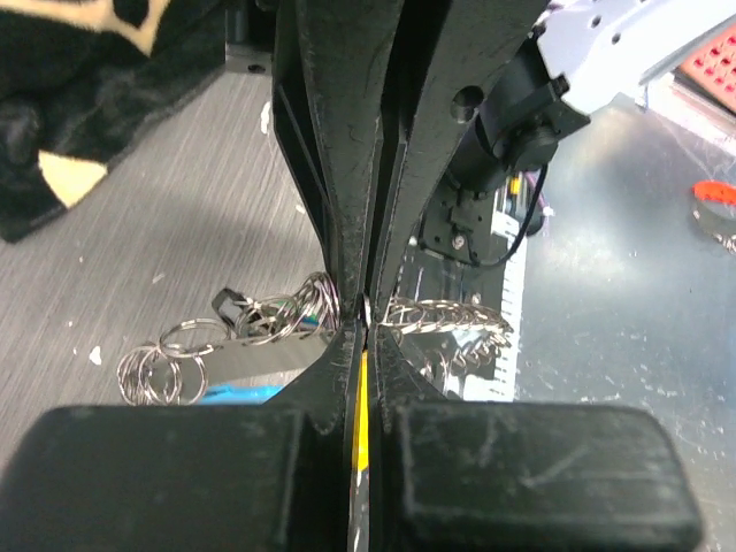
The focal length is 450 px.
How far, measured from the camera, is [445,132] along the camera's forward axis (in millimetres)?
114

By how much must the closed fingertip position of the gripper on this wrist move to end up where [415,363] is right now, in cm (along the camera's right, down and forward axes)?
(4.1, 5.4, 22.3)

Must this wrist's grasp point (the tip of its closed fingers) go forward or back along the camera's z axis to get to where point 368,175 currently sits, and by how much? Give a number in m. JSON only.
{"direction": "back", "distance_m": 0.031}

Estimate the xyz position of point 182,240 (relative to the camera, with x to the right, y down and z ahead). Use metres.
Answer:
(-0.139, -0.028, 0.336)

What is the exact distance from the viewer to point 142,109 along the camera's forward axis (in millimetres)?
341

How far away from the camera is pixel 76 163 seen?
12.47 inches

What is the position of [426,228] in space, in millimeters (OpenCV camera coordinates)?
(53, -45, 412)

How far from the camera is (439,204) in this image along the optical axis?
16.74 inches

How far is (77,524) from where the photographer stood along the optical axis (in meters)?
0.029

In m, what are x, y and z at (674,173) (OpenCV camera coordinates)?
(0.413, -0.141, 0.601)

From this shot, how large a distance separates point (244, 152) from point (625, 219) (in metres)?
0.439

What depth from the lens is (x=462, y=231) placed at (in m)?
0.427

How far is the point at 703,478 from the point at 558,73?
1.389ft

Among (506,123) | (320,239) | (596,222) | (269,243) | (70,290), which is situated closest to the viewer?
(320,239)

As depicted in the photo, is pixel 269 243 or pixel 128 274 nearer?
pixel 128 274

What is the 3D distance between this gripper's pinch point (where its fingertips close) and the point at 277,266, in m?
0.221

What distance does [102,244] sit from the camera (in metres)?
0.315

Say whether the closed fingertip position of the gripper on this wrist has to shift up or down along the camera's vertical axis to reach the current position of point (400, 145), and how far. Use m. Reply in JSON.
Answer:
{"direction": "up", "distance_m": 0.051}

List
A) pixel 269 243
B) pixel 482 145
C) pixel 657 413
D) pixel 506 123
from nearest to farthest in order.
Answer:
pixel 506 123 < pixel 269 243 < pixel 482 145 < pixel 657 413

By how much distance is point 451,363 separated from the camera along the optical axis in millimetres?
385

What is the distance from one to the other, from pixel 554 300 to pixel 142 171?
1.280ft

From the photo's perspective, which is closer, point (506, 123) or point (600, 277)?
point (506, 123)

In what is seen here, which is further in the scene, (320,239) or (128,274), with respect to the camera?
(128,274)

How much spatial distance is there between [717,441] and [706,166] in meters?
0.388

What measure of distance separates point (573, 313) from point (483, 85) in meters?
0.401

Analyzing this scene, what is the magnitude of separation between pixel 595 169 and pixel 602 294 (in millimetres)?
164

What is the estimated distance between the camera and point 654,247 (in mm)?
535
